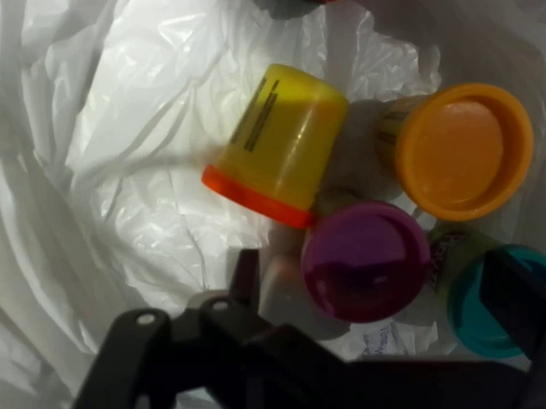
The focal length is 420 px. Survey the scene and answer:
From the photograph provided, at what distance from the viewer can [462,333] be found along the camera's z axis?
180mm

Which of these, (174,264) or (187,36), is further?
(174,264)

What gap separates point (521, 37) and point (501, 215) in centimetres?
8.9

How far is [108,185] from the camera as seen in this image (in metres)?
0.193

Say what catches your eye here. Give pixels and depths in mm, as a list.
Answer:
- yellow tub (292, 137): 162 mm
- purple lid (365, 243): 164 mm

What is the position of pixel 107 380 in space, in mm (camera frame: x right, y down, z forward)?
(-34, 37, 88)

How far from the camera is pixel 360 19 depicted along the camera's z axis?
18.6cm

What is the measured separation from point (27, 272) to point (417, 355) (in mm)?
200

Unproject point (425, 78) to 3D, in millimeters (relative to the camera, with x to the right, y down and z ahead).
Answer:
(73, -60, 195)

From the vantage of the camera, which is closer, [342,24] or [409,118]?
[409,118]

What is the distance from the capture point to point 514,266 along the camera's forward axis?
137 mm

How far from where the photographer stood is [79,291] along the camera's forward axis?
17.8 centimetres

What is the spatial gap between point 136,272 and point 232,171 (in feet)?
0.268

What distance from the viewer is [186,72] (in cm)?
18.5

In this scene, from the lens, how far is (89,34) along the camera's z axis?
0.175 m

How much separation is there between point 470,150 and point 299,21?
0.092 m

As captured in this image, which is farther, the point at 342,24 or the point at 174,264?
the point at 174,264

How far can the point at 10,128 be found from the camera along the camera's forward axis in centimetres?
16.4
